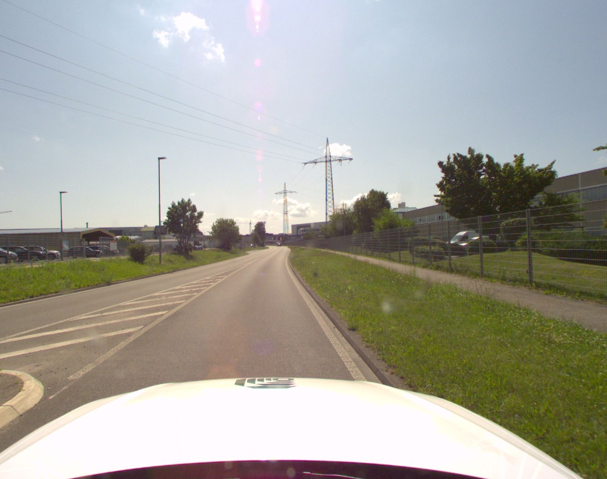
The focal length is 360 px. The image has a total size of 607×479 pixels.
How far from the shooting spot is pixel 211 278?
1687 centimetres

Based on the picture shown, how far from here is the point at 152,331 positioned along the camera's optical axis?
6.24 metres

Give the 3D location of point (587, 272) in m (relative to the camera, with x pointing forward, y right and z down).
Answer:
(10.89, 7.56, 0.88)

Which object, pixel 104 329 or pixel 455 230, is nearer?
pixel 104 329

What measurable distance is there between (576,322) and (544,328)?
1.70 m

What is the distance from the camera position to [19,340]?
18.1 ft

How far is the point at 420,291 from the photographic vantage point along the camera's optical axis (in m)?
9.68

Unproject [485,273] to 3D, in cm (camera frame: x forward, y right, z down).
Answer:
(1289, 591, 112)

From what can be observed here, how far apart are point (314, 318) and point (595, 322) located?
459 centimetres

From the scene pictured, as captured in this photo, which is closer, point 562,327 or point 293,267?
point 562,327

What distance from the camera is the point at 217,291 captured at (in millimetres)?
12013

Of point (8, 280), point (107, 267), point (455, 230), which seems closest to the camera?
point (8, 280)

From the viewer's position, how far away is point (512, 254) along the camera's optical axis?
1507 centimetres

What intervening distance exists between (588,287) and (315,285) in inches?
258

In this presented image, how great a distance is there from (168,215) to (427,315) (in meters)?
39.4

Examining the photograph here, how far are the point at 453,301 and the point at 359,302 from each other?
1.88 meters

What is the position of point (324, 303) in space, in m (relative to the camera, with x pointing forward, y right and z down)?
(8.61, 0.44, 1.48)

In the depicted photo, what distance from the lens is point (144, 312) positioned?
26.6 feet

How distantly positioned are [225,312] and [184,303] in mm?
1861

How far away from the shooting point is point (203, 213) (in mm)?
41329

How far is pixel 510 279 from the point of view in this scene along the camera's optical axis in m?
11.4

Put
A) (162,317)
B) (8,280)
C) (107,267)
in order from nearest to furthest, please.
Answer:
(162,317), (8,280), (107,267)
